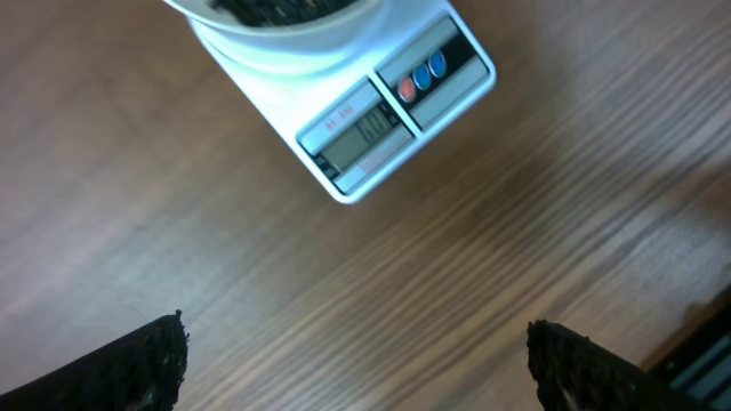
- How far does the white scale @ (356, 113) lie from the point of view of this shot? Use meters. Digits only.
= 0.262
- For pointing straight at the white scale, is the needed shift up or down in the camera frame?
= up
